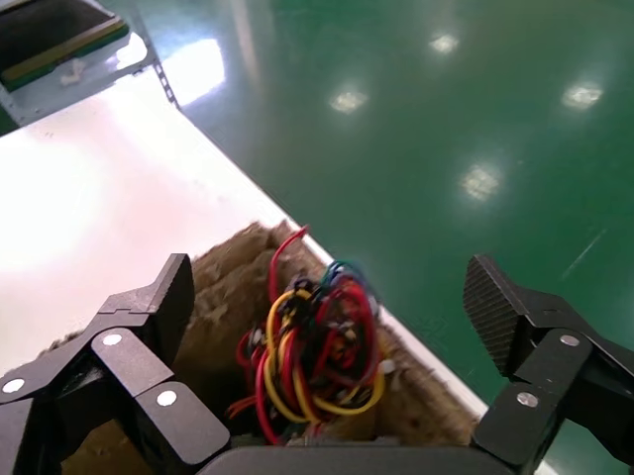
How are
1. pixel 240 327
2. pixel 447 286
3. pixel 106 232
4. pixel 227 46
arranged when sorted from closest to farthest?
pixel 240 327
pixel 106 232
pixel 447 286
pixel 227 46

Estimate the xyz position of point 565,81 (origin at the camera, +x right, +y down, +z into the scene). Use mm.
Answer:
(989, -623, 1759)

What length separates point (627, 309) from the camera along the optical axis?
1.168m

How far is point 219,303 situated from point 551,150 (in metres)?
1.617

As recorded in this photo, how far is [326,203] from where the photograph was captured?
59.77 inches

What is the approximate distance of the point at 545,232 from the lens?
1345mm

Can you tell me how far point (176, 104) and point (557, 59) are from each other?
1.655 meters

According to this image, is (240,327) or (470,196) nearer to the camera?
(240,327)

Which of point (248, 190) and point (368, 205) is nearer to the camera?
point (248, 190)

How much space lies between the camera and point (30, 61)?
1364mm

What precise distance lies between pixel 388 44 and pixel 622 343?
160.9cm

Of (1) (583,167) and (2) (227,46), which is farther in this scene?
(2) (227,46)

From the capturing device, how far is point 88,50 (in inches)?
57.37

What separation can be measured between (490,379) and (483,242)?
16.88 inches

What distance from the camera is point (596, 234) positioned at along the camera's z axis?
4.326 ft

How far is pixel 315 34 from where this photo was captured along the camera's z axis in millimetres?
2224

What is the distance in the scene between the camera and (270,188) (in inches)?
62.62

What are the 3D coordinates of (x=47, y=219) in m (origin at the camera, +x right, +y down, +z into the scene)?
(-0.409, -0.028, 0.635)

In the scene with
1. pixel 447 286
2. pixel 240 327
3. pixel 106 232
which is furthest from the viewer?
pixel 447 286

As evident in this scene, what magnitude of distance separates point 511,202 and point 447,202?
0.662ft

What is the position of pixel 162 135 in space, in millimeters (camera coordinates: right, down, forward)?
(-267, -177, 738)

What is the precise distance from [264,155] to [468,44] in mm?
1110

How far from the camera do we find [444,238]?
4.509 feet
